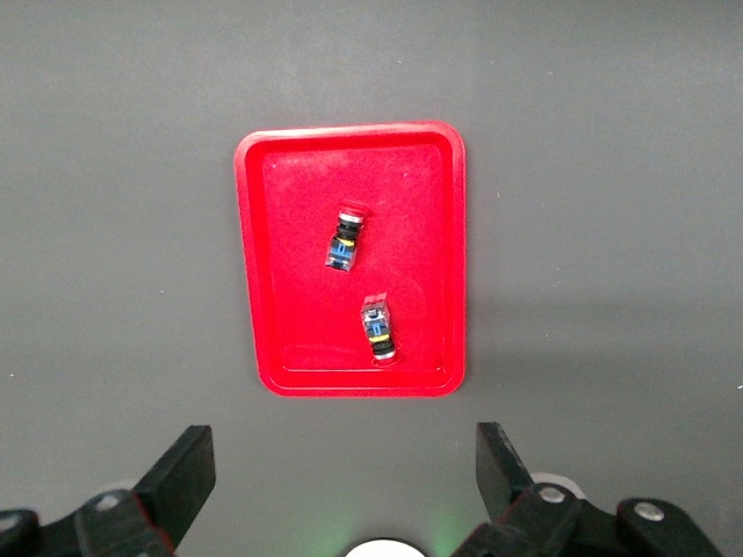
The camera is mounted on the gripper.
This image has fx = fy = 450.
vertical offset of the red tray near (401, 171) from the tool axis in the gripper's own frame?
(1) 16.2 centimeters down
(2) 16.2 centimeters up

(2) 16.2 centimeters up

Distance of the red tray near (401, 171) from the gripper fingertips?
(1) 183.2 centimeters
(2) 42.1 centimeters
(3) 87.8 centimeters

(2) 42.1 centimeters

